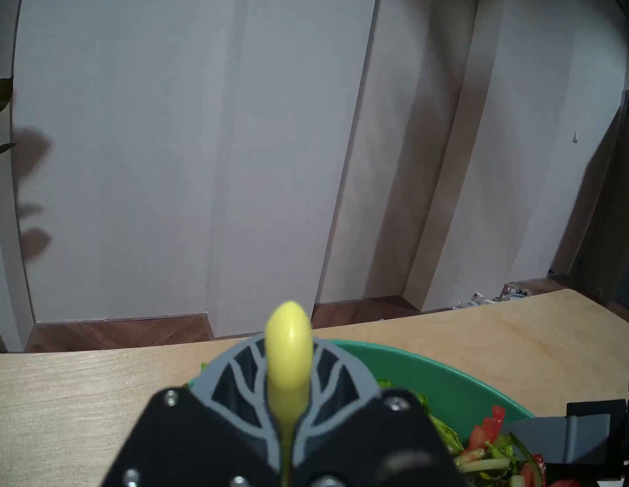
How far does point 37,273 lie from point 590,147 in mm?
4300

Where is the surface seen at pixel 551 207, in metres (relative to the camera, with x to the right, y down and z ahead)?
(2.178, -0.332, 2.747)

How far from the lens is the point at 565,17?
65.70 inches

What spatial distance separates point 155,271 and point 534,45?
2.391m

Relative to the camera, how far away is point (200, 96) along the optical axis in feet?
3.848

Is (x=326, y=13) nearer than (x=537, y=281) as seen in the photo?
Yes

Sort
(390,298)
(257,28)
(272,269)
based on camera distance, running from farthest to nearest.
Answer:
(390,298), (272,269), (257,28)

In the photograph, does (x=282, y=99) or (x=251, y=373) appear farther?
(x=282, y=99)

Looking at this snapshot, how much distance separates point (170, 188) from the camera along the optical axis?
1.254m

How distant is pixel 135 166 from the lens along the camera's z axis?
116.9 centimetres

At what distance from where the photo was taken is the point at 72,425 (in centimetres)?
18.3

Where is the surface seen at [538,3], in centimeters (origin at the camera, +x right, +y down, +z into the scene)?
(133.0, -139.8, 153.3)

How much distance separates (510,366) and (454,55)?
1828 mm

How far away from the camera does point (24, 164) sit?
97.8 centimetres

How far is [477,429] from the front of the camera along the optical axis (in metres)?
0.162

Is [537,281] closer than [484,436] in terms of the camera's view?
No

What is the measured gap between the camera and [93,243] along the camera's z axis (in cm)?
120.1

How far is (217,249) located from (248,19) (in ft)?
2.883

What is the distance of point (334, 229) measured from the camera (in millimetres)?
1717

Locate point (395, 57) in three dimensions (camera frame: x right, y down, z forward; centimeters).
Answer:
(40.5, -91.4, 149.8)

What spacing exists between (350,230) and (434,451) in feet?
5.640

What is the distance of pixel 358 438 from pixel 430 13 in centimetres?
196.2

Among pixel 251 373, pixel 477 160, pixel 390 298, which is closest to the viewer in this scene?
pixel 251 373
